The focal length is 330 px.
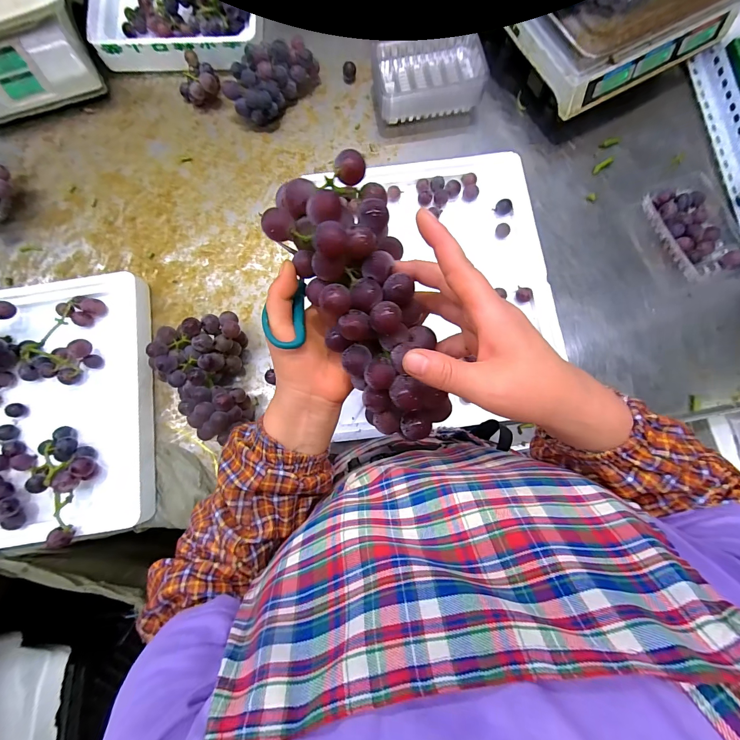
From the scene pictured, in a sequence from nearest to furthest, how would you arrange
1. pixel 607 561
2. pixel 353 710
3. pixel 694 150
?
pixel 353 710 < pixel 607 561 < pixel 694 150

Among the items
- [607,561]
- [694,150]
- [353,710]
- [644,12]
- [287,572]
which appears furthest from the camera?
[694,150]

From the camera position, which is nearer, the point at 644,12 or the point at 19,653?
the point at 644,12

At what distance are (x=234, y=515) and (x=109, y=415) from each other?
16.05 inches

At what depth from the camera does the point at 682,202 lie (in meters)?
0.540

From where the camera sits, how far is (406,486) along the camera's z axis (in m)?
0.250

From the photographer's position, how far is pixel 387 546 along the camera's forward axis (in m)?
0.203

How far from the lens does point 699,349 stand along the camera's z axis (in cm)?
52.1

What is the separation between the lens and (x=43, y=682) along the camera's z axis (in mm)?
629

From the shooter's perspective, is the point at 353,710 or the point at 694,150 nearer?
the point at 353,710

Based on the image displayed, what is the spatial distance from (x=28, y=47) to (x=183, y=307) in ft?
1.538

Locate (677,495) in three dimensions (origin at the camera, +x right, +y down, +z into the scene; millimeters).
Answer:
(233, 95, 246)

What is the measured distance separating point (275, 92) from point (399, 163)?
9.54 inches

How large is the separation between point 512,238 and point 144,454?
0.665 m

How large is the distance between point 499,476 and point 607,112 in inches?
28.85

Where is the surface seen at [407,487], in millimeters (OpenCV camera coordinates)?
(29, 90, 249)

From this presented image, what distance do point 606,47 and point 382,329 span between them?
63.5cm

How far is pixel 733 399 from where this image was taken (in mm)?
504

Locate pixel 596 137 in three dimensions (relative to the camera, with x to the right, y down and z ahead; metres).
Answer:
(0.406, -0.415, 0.583)

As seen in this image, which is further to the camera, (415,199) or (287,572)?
(415,199)

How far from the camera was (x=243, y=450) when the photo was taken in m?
0.280

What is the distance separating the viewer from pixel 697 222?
0.536m

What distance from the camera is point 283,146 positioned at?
0.586 meters
